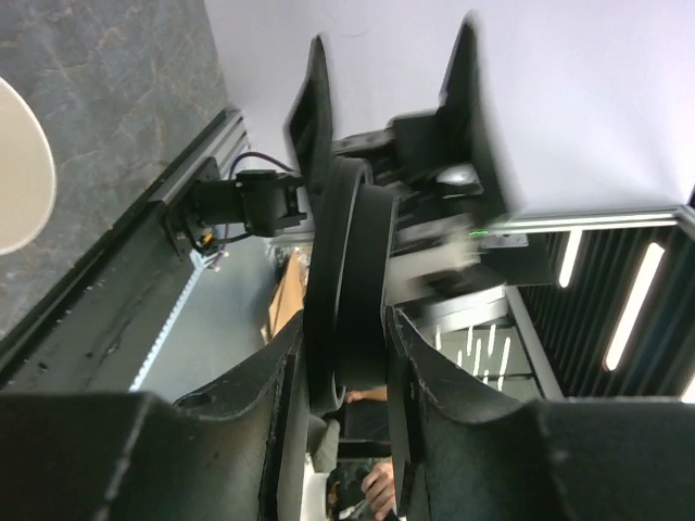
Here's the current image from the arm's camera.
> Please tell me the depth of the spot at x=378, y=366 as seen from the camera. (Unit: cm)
Around 12.7 cm.
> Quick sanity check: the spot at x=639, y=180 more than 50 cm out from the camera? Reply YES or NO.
YES.
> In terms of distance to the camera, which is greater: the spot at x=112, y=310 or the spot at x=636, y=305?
The spot at x=636, y=305.
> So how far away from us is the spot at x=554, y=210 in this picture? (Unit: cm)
Around 93.6 cm.
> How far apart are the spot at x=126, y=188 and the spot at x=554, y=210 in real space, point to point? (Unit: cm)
Around 84.0 cm.
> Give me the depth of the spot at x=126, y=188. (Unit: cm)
Around 45.2 cm.
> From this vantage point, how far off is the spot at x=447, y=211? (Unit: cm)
Around 29.0 cm.
